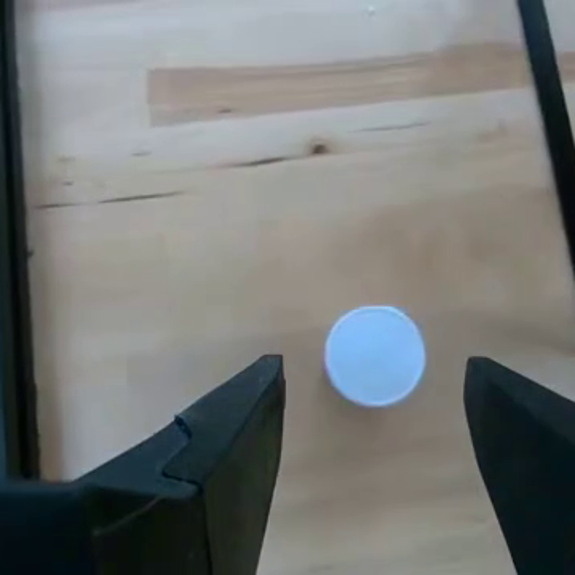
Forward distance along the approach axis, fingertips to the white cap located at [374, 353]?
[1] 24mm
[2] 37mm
1
